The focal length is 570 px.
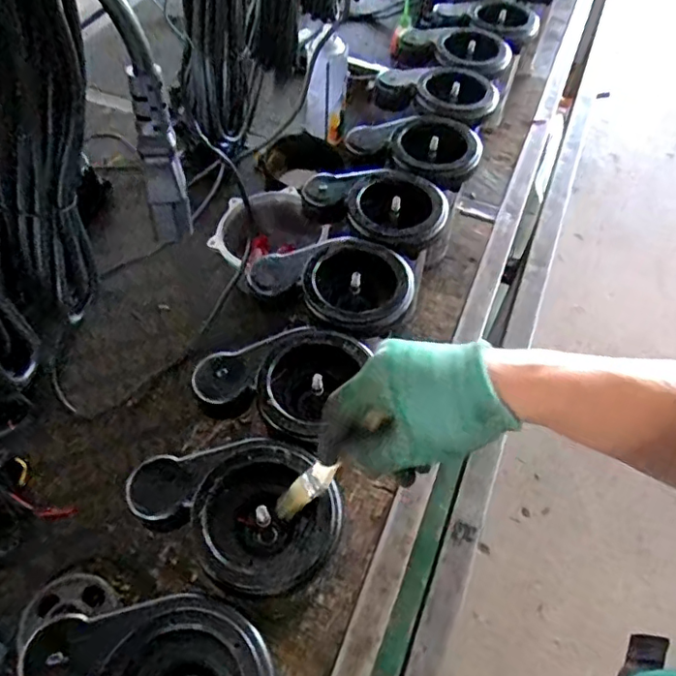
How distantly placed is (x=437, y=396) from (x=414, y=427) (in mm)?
24

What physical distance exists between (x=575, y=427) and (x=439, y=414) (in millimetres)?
95

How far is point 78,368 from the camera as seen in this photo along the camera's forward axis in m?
0.70

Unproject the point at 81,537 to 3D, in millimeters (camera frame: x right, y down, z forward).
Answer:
(-274, 214, 605)

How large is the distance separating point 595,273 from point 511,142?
3.153 feet

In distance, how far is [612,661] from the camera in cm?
124.8

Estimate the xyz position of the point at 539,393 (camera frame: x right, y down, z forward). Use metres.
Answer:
(0.126, 0.035, 0.352)

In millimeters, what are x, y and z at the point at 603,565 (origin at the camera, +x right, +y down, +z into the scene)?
(653, 558, 1390)

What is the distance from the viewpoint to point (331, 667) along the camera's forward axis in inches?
21.29

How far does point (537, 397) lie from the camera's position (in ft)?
1.16

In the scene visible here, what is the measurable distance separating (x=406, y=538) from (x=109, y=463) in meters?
0.35

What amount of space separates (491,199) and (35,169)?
0.75m

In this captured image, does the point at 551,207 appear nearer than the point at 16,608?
No

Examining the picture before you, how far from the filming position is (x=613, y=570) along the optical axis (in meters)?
1.38

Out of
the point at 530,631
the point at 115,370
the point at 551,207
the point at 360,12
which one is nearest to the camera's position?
the point at 115,370

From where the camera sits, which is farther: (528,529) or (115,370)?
(528,529)

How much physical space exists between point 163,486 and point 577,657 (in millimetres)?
1197

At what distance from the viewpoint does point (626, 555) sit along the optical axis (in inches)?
55.00

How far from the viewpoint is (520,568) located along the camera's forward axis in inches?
53.76

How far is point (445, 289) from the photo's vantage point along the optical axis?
2.631 ft

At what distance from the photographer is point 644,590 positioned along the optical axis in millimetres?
1371

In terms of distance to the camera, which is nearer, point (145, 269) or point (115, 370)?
point (115, 370)

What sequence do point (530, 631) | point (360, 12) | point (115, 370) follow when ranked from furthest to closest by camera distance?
point (530, 631)
point (360, 12)
point (115, 370)
